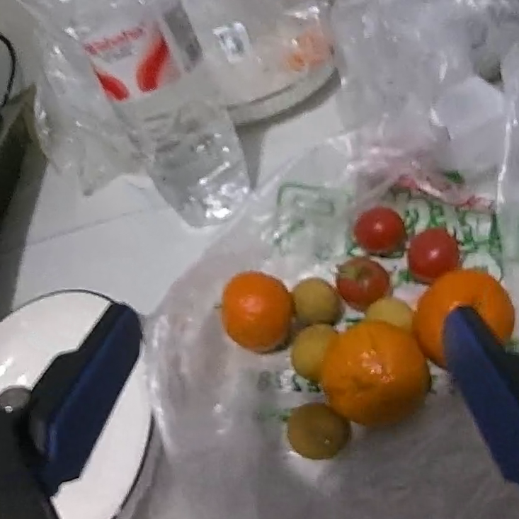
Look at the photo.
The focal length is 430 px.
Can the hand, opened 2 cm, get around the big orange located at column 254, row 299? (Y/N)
N
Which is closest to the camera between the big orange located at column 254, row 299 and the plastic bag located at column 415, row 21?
The big orange, it seems.
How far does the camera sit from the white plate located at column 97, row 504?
Approximately 15.7 cm.
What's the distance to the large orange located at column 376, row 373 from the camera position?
It's roughly 15.4 cm from the lens.
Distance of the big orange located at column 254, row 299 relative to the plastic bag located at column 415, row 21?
About 17.6 cm, straight-line.
